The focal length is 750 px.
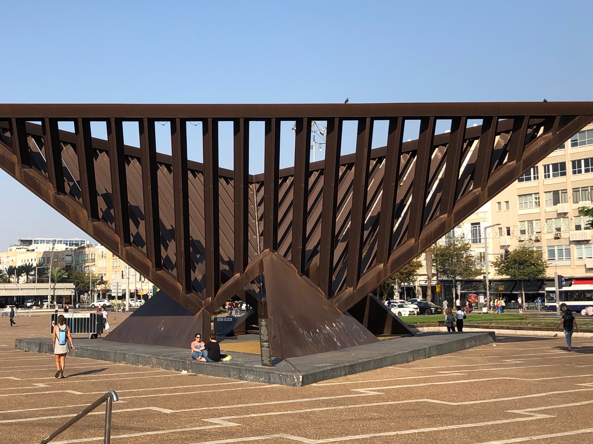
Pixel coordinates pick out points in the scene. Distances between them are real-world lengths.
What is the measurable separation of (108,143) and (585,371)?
47.7ft

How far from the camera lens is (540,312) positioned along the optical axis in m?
60.7

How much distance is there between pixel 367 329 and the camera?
26.0 meters

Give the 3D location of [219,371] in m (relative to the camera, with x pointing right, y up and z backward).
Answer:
(-1.93, -3.75, -18.90)

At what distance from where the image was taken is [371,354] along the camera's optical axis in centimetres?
2145

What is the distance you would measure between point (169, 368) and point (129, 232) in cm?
524

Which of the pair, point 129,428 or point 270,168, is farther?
point 270,168

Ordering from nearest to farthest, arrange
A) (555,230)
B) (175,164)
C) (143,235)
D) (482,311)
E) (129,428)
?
(129,428) < (175,164) < (143,235) < (482,311) < (555,230)

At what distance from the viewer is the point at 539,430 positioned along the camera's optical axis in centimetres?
1102

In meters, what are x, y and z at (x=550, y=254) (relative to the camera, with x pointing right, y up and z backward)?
(24.89, -3.12, -75.53)

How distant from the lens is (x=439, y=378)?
18.2 meters

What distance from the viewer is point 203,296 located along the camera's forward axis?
25.0 metres

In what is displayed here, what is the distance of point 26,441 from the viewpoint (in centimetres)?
1016

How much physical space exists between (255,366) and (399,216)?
1013 cm

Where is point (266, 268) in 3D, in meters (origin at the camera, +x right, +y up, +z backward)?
(-0.91, -1.38, -22.62)

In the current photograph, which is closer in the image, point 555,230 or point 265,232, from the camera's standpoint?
point 265,232

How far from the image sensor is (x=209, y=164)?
2245 centimetres

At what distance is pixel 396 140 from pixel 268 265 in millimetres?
5473

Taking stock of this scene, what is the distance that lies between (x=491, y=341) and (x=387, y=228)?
8.76 meters

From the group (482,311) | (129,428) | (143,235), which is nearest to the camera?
(129,428)

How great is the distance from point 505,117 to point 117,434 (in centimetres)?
1736

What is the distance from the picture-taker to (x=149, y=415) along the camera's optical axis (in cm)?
1259

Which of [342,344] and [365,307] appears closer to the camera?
[342,344]
